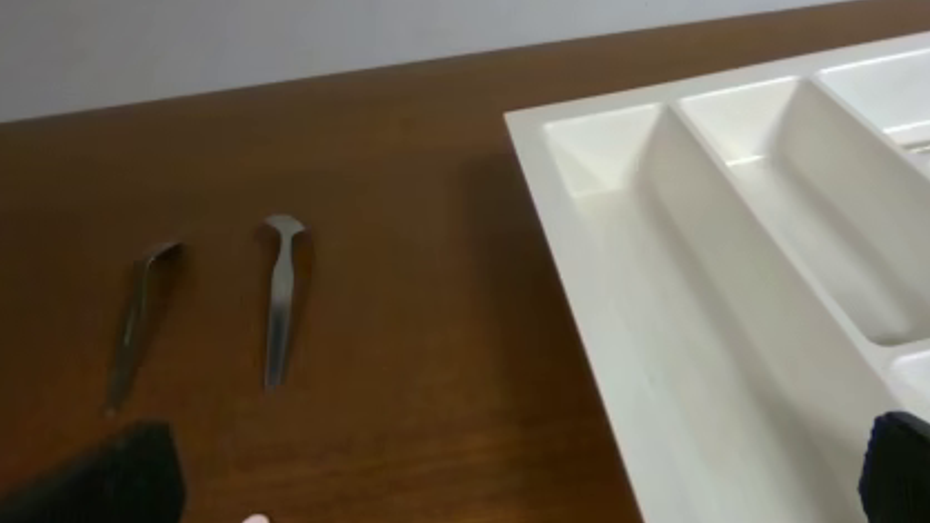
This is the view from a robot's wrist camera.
**Question:** How much more forward travel do the fingers need to be level with the metal utensil @ (281, 288)?
**Answer:** 25 cm

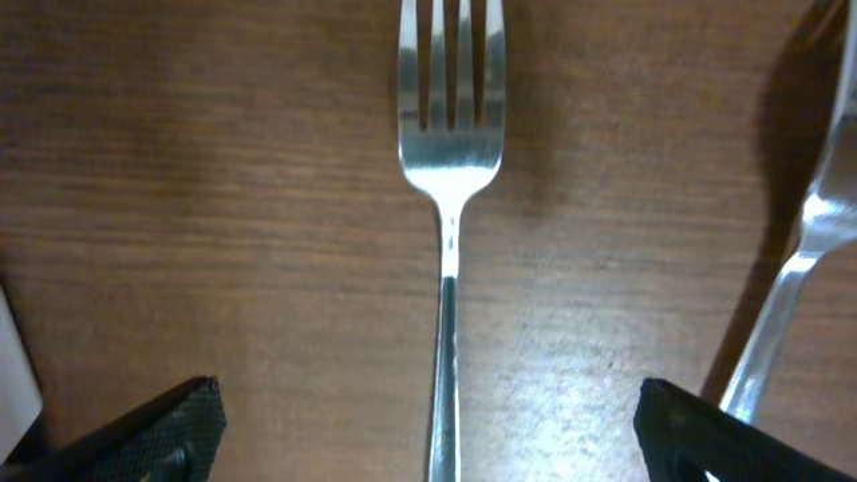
**Question:** How much more forward travel do the fingers need to be level with the fork @ (450, 158)?
**Answer:** 4 cm

